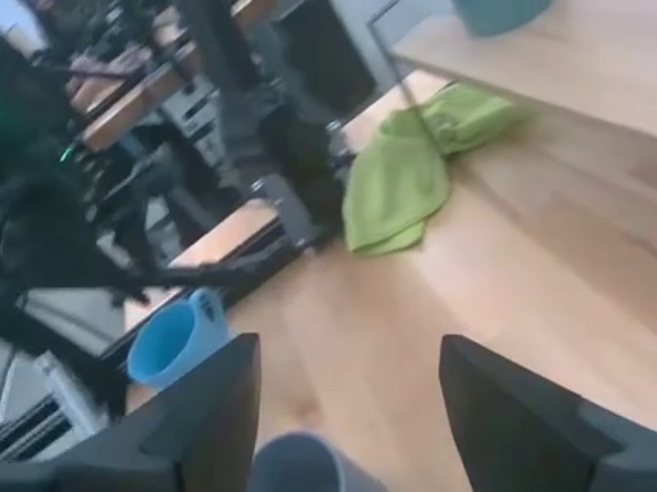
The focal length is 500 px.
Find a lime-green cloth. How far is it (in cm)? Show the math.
Pixel: (399, 188)
Opposite edges: (378, 132), (450, 191)
Size in the image = √((450 - 378)² + (191 - 132)²) = 93 px
Physical size ≈ 9.9 cm
Depth = focal length · physical size / size in the image = 500 · 9.9 / 93 = 53.2 cm
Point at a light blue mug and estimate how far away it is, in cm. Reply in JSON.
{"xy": [165, 343], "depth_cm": 49.0}
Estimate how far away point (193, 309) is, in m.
0.474
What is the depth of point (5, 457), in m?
0.647
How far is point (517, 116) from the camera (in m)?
0.526
